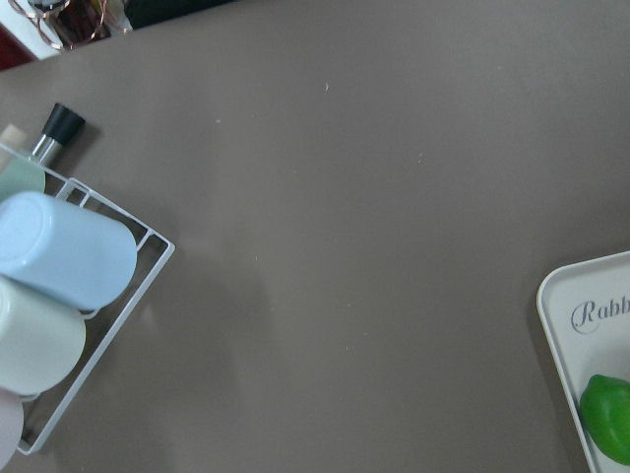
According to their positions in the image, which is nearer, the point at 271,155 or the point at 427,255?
the point at 427,255

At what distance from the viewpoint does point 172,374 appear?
430mm

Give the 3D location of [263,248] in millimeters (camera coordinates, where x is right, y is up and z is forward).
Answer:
(-51, -10, 452)

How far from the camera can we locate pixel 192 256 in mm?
454

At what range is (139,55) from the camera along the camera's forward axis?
50.6cm

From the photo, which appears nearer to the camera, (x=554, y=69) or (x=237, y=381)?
(x=237, y=381)

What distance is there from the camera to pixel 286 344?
430mm

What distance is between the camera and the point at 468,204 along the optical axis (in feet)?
1.476

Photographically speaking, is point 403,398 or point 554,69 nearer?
point 403,398

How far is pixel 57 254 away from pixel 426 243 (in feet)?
1.026

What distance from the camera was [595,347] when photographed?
412 millimetres

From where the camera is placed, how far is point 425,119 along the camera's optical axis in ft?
1.548

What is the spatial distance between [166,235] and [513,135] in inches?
14.31

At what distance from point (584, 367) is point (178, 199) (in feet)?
1.362

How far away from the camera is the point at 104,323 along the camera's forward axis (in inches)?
17.43

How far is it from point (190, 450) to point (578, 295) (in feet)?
1.257

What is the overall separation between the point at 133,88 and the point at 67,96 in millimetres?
74

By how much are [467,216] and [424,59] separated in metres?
0.176

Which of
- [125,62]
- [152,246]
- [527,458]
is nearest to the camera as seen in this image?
[527,458]

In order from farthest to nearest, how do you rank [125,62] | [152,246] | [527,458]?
[125,62] > [152,246] > [527,458]

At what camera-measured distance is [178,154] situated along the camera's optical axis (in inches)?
18.85

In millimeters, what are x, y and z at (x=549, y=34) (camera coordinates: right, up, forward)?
(249, 217, 484)

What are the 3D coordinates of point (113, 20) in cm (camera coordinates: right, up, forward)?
(-26.0, 28.2, 58.8)
